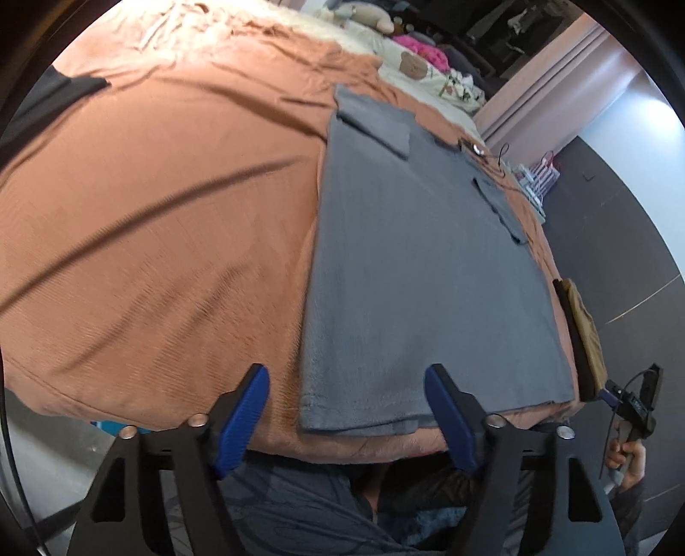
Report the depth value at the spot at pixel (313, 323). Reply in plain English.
Estimated at 15.3 cm.
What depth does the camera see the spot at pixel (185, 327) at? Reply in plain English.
Maybe 11.8 cm.
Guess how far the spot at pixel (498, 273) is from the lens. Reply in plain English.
33.6 cm or so.
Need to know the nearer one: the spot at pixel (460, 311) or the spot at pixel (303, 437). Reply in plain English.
Going with the spot at pixel (303, 437).
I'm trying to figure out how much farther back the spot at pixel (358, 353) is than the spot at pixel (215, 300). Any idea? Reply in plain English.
The spot at pixel (358, 353) sits 2.6 cm further back.
